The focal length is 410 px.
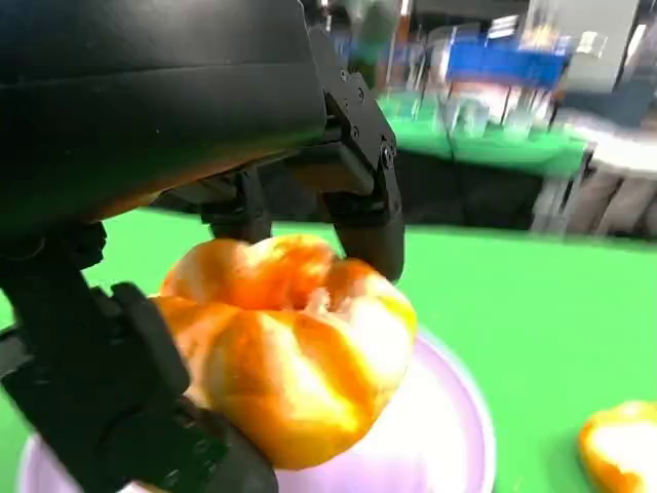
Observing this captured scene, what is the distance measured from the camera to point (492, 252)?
0.447 metres

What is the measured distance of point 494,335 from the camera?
29.5cm

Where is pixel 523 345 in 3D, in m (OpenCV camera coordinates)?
(0.134, 0.070, 0.286)

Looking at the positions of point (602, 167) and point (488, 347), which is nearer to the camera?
point (488, 347)

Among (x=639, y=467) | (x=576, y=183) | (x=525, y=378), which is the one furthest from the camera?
(x=576, y=183)

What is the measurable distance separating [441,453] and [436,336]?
4.29 inches

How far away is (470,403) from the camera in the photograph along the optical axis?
0.659ft

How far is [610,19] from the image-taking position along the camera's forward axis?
93.6cm

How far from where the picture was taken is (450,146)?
75.8 centimetres

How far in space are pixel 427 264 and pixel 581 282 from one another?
5.89 inches

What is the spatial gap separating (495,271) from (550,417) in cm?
19.5

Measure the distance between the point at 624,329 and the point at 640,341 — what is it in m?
0.016

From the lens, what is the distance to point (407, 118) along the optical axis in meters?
0.877

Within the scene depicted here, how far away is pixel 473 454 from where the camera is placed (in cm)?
17.7

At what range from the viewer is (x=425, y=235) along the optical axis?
0.478 m

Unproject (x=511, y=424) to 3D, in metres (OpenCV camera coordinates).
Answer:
(0.096, 0.096, 0.216)

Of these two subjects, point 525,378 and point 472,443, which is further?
point 525,378

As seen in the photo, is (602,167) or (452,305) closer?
(452,305)

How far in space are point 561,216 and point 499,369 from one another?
643mm

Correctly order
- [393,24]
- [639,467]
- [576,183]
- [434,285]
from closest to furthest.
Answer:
[639,467] → [434,285] → [576,183] → [393,24]

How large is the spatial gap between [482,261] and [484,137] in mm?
429

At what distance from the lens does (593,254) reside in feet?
1.523

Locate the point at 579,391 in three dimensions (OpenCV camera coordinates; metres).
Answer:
(0.150, 0.088, 0.244)
